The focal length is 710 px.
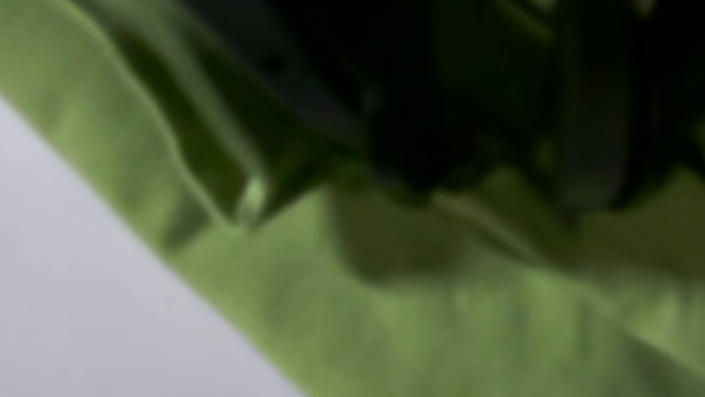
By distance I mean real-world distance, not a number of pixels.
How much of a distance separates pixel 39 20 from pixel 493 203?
8.1 cm

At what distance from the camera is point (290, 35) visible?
3.01 inches

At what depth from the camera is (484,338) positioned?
0.123m

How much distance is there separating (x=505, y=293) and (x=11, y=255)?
0.082 metres

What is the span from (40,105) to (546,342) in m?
0.093

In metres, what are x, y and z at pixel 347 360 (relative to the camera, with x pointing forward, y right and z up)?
(0.127, 0.000, -0.027)

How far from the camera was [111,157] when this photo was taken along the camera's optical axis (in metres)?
0.130

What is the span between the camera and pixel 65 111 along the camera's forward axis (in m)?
0.130

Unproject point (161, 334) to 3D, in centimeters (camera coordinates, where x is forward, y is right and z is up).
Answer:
(13.4, -3.1, -2.2)

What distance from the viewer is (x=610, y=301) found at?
0.394 feet

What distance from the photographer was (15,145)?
136 mm

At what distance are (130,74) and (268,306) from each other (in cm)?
4.4

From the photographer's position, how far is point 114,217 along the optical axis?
13.2 cm

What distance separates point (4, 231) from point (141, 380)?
0.034 m

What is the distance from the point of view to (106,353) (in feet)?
0.441

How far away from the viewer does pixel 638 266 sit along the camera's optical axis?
0.393 feet

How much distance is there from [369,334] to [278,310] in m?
0.016

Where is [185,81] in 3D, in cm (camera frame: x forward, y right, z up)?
(12.3, -2.7, 1.9)
